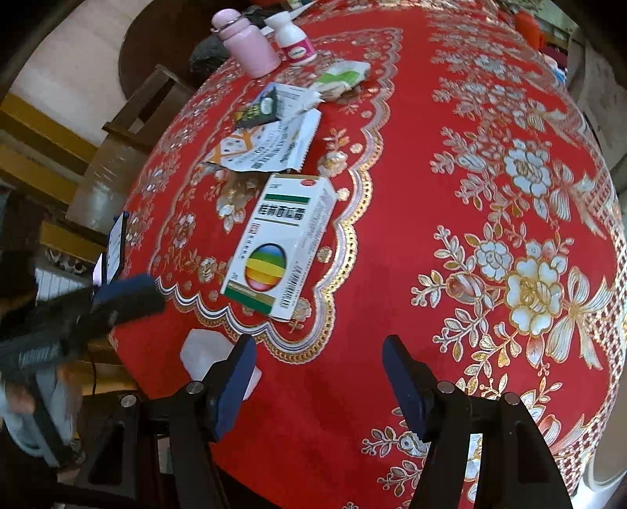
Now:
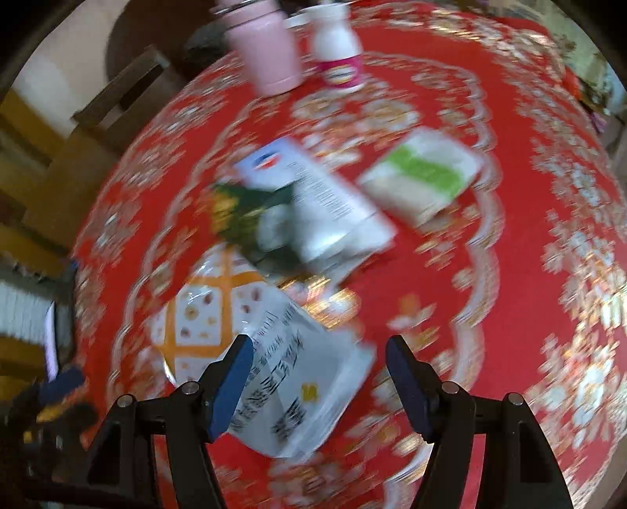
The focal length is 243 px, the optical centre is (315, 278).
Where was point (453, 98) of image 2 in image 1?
[377, 46]
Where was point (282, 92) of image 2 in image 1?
[267, 73]
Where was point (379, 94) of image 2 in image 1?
[326, 57]
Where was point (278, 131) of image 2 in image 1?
hidden
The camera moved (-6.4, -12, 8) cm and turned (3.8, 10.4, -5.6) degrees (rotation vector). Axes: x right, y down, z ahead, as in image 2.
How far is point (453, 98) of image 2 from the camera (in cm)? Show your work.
In image 1: (377, 46)
Lens distortion: too large to triangulate
Depth ≈ 16.9 cm
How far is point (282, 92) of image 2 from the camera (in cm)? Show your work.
In image 1: (267, 73)
Lens distortion: too large to triangulate
Depth ≈ 21.7 cm
